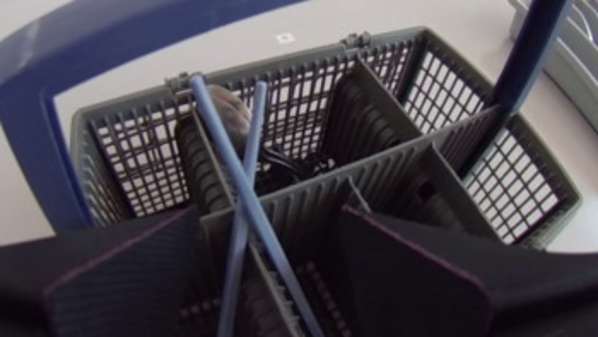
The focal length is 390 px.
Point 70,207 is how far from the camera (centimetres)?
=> 8.7
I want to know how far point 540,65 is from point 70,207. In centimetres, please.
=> 20.4
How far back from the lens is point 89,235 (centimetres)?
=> 6.8
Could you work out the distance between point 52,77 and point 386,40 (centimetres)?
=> 19.8
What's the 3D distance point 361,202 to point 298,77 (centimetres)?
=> 8.3
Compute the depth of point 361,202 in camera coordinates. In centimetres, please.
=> 16.3
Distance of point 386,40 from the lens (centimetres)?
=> 21.9
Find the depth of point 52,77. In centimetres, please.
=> 5.8
